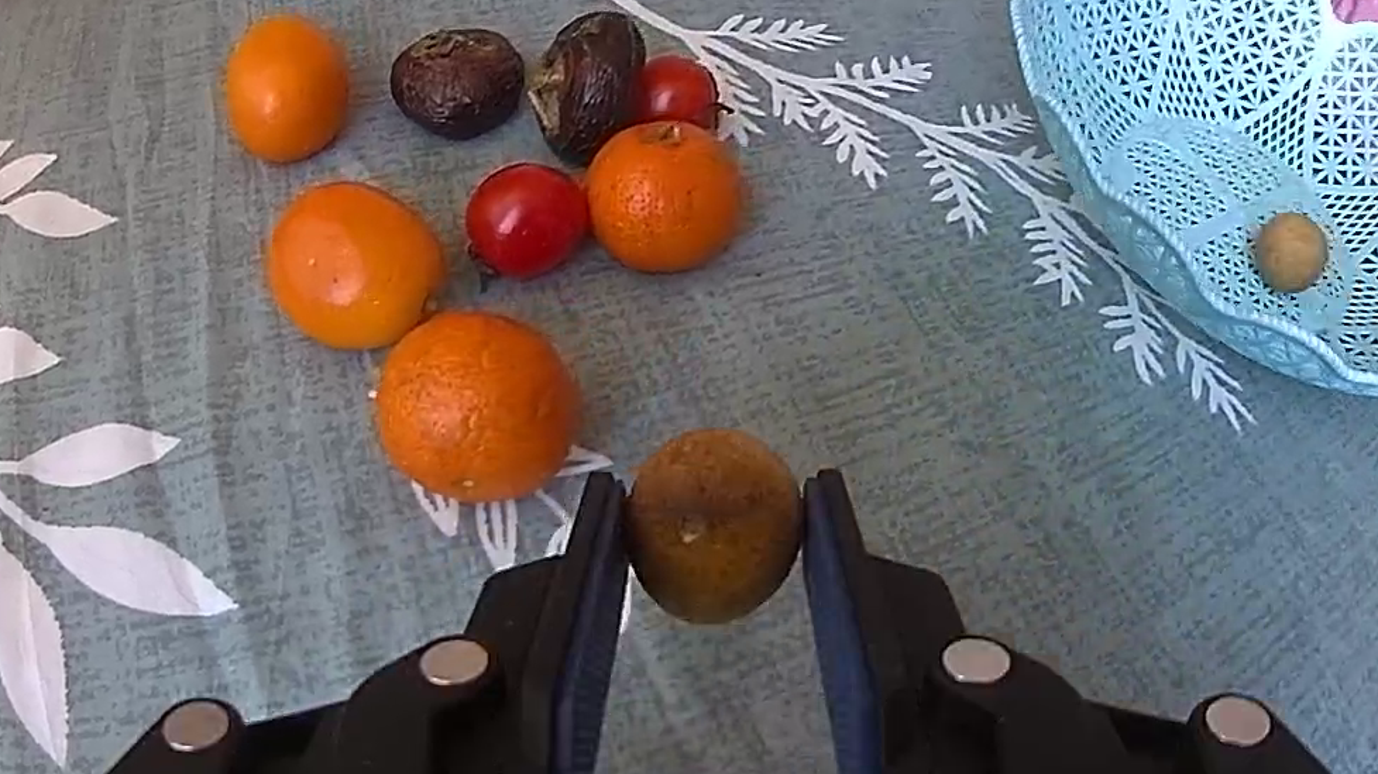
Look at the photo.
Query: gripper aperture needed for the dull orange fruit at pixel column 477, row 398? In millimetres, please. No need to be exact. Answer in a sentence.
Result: To fit around the dull orange fruit at pixel column 477, row 398, the fingers should spread 38 millimeters.
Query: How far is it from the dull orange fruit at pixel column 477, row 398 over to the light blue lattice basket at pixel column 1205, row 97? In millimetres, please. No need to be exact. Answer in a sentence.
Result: Taking depth into account, the dull orange fruit at pixel column 477, row 398 and the light blue lattice basket at pixel column 1205, row 97 are 304 millimeters apart.
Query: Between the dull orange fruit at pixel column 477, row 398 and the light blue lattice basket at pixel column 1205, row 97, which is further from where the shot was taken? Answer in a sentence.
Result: Looking at the light blue lattice basket at pixel column 1205, row 97 and the dull orange fruit at pixel column 477, row 398, the one further back is the light blue lattice basket.
